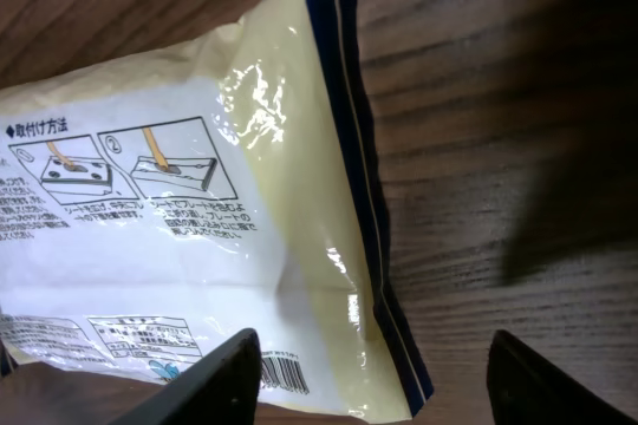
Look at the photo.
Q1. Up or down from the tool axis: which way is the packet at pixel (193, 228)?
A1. up

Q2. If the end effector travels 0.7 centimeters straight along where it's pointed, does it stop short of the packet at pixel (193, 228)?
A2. yes

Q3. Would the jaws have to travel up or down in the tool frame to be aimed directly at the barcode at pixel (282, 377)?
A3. down

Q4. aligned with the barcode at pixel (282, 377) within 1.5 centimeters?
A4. no

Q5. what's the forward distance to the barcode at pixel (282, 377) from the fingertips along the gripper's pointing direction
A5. around 1.4 centimeters

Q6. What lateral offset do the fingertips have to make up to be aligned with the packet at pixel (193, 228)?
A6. left 4.7 centimeters

